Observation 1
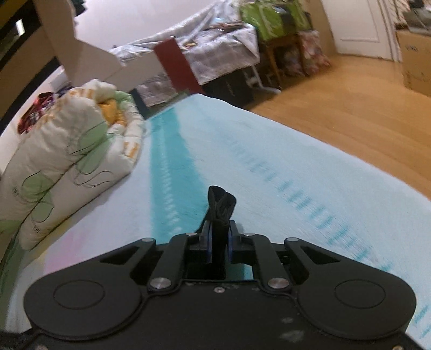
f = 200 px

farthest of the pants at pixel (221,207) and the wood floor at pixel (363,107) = The wood floor.
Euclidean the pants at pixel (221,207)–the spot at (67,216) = 21.5 in.
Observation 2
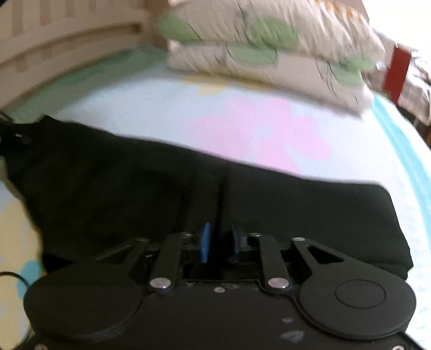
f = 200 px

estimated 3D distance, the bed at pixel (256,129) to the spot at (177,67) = 15.4 in.
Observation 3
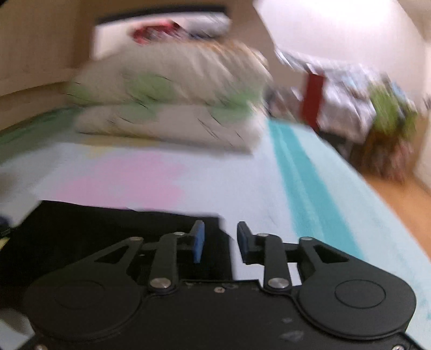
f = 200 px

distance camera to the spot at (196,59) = 18.3 in.
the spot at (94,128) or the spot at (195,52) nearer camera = The spot at (195,52).
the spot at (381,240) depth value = 10.0 in.
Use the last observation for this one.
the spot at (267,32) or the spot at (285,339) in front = The spot at (285,339).
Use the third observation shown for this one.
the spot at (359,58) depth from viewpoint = 53.5 in.
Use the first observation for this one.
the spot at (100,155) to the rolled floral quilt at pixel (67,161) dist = 4.0 in.
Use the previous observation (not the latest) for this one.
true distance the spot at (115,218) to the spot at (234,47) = 20.0 in.
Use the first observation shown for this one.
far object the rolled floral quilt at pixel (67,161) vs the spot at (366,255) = The rolled floral quilt at pixel (67,161).
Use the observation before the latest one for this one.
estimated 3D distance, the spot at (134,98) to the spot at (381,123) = 26.9 in.
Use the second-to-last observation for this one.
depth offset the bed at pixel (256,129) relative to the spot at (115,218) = 6.8 in.
